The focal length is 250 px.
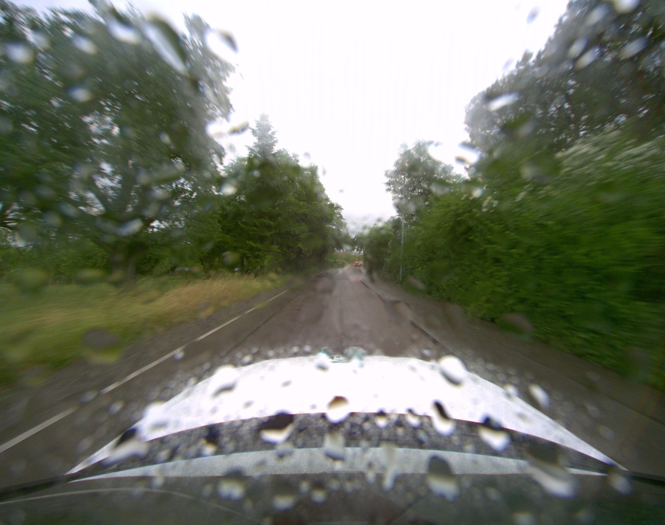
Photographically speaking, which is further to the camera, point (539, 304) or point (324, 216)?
point (324, 216)

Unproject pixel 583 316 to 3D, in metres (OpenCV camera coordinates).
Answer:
(3.56, 0.79, 3.59)

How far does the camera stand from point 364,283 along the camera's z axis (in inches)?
686

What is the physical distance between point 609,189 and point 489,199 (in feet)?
8.63

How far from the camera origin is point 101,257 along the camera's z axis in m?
21.3

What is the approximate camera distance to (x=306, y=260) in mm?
24814

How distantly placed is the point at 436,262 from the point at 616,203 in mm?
5677

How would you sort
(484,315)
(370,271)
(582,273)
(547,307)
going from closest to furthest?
1. (582,273)
2. (547,307)
3. (484,315)
4. (370,271)

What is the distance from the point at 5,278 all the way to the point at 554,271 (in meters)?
36.0

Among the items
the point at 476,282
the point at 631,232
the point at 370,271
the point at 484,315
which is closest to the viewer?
the point at 631,232

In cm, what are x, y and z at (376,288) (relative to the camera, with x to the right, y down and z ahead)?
(223, 151, 1410)

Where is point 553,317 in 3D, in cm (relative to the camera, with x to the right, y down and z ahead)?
(358, 93, 412)

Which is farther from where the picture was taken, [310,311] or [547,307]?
[310,311]

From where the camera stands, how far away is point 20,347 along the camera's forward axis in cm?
319

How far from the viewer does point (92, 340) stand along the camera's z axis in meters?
4.34

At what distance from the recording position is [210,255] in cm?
1660

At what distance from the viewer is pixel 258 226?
15893 millimetres

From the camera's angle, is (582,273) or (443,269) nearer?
(582,273)

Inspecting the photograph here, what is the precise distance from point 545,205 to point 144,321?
27.0 ft

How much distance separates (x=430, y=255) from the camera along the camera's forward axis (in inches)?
374

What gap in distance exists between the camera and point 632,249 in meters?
3.15

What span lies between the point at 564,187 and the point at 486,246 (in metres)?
1.70

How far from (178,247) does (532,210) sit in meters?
11.7
